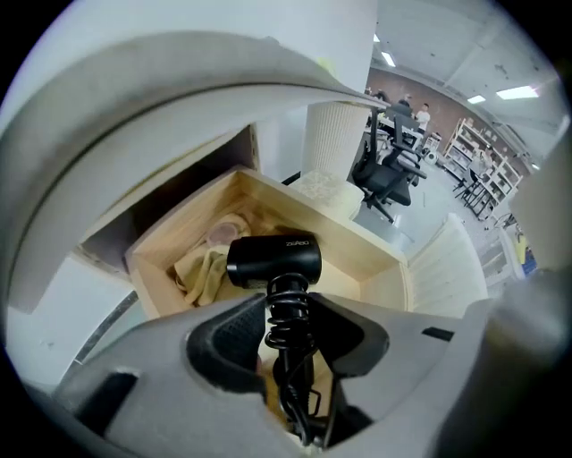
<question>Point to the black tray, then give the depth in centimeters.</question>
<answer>not in this picture</answer>
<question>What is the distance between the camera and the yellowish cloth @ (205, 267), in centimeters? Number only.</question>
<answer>19.0</answer>
